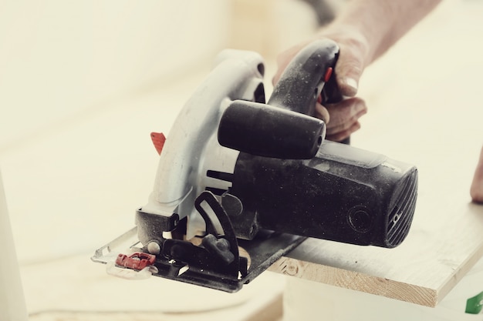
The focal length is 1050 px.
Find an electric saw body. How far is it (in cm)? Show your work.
Position in the image: (261, 178)
Endpoints: (92, 257), (410, 165)
Size in the image = √((410 - 92)² + (257 - 165)²) = 331 px
Physical size ≈ 25.7 cm
Depth = focal length · physical size / size in the image = 1050 · 25.7 / 331 = 81.5 cm
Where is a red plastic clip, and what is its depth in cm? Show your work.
Position in the image: (136, 260)
Endpoints: (116, 261), (155, 259)
Size in the image = √((155 - 116)² + (261 - 259)²) = 39 px
Physical size ≈ 3.0 cm
Depth = focal length · physical size / size in the image = 1050 · 3.0 / 39 = 80.8 cm
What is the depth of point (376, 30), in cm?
105.3
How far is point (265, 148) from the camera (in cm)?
78.4
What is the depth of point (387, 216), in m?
0.791
